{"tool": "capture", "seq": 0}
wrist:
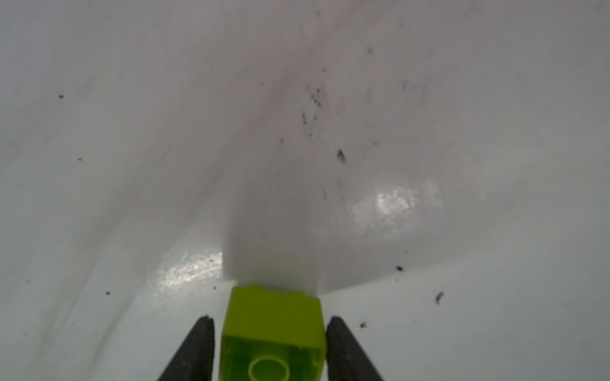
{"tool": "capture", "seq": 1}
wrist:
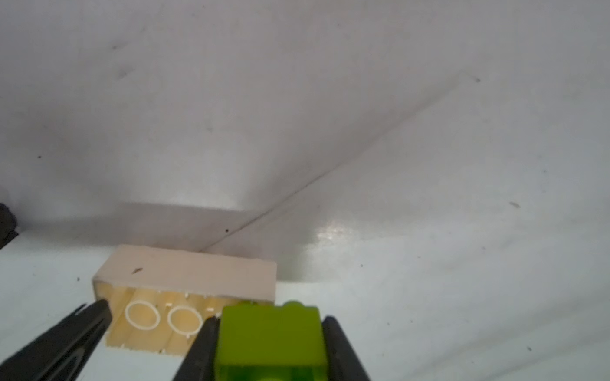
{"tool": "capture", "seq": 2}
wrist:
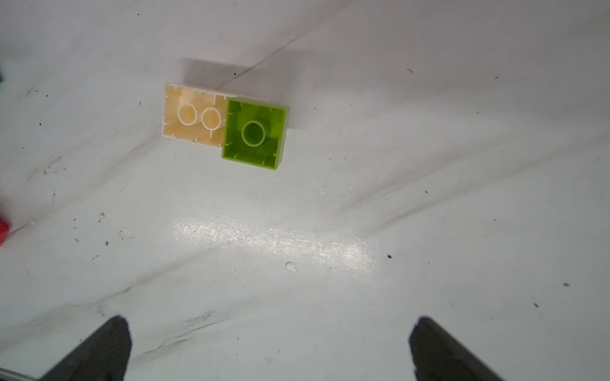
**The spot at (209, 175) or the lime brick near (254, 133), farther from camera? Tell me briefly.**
Looks like the spot at (209, 175).

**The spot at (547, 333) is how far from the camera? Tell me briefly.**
Maybe 8.6 inches.

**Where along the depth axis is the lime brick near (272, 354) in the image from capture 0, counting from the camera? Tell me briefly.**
Estimated at 3.6 inches.

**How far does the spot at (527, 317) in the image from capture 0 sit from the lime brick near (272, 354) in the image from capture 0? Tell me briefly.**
Straight line: 3.8 inches.

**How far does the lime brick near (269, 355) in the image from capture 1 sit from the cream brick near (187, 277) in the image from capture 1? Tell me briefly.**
It's about 1.6 inches.

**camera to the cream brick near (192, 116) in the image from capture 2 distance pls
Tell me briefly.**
Roughly 6.7 inches.

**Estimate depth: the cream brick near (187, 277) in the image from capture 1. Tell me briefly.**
Somewhere near 3.9 inches.

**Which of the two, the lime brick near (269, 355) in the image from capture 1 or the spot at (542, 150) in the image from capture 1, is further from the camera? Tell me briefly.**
The spot at (542, 150) in the image from capture 1 is more distant.

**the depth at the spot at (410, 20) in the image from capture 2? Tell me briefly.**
Roughly 6.6 inches from the viewpoint.

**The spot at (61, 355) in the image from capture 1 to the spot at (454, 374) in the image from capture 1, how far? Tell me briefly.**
It comes to 6.2 inches.

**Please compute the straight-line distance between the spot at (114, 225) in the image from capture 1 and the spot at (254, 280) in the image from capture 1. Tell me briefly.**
Somewhere around 2.5 inches.

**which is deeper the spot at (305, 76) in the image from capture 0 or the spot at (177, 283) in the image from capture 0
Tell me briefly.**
I'd go with the spot at (177, 283) in the image from capture 0.

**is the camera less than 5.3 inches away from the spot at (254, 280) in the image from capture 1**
yes

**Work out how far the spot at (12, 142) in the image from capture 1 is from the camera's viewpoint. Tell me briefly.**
Estimated at 3.7 inches.

